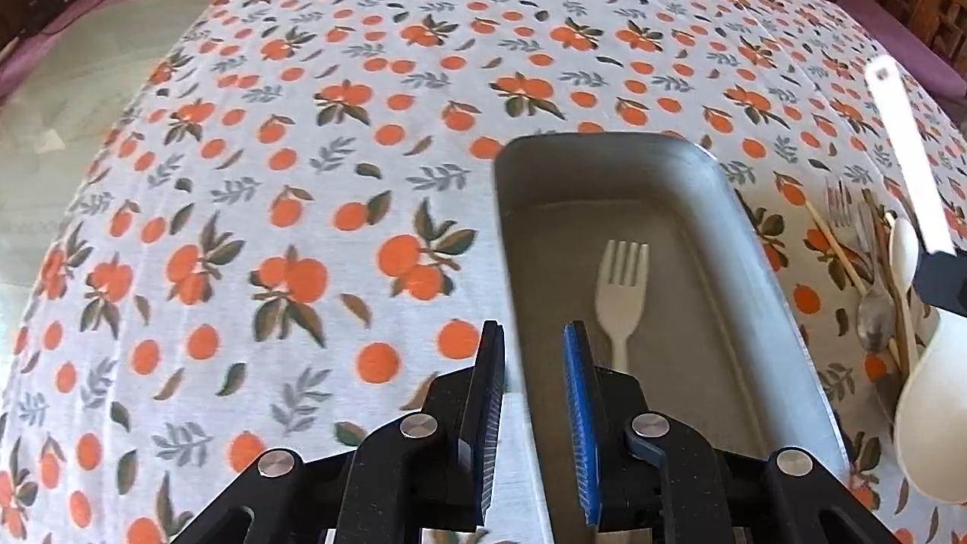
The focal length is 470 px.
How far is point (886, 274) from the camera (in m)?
0.27
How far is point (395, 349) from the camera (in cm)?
21.2
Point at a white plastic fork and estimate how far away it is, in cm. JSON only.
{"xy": [622, 266], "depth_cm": 23.4}
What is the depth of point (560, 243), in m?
0.26
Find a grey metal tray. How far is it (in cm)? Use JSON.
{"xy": [720, 359], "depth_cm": 22.3}
